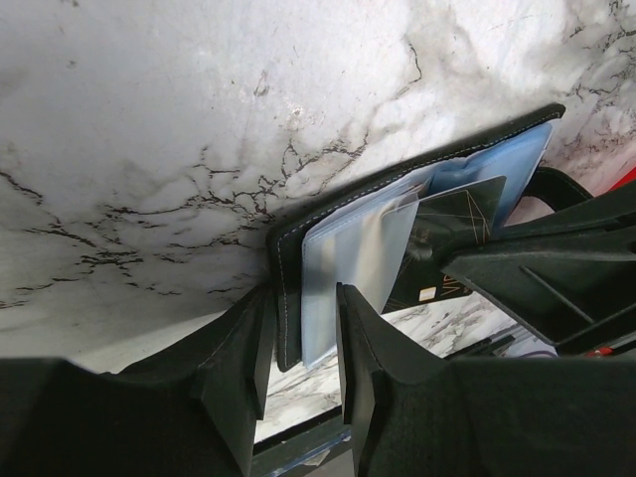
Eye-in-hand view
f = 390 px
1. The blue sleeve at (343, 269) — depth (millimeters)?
154
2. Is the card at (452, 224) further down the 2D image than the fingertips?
no
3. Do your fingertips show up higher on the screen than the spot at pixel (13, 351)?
yes
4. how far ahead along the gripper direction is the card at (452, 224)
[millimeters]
33
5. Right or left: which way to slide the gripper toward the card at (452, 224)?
right
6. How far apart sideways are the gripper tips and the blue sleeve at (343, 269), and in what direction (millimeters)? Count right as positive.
+15
